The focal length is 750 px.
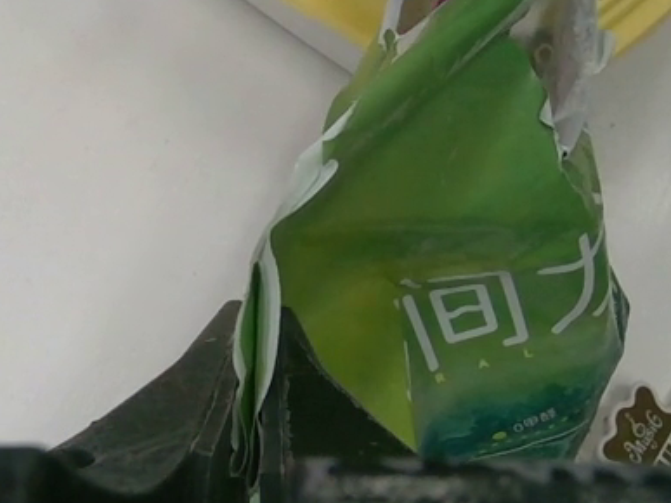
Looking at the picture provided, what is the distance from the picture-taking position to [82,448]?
0.256 feet

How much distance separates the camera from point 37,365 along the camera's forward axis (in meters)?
0.40

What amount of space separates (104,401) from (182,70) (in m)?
0.21

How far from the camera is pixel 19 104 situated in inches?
18.08

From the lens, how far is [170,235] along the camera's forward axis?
0.42 metres

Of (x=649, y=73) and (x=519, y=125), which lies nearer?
(x=519, y=125)

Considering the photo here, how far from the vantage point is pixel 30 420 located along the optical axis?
38.4cm

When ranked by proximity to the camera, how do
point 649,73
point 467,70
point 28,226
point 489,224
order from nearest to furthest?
point 467,70 → point 489,224 → point 28,226 → point 649,73

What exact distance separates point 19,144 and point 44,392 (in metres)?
0.16

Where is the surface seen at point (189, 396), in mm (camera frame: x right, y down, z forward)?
(-19, 18, 95)

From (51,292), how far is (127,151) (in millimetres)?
96

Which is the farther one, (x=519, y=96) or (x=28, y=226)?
(x=28, y=226)

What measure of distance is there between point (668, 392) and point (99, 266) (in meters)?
0.31

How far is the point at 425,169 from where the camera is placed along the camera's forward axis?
16.7 cm

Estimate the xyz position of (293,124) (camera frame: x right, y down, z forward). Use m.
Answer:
(-0.026, -0.077, 0.450)

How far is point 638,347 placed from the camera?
39.6cm

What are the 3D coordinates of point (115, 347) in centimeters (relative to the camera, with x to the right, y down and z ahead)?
(-11.9, 5.2, 39.9)

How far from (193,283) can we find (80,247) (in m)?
0.07

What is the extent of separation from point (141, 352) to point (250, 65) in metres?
0.19

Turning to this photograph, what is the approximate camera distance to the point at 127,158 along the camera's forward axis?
1.454 ft

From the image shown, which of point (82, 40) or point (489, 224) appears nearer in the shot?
point (489, 224)

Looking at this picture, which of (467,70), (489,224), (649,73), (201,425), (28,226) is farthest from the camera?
(649,73)

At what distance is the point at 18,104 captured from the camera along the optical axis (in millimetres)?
459
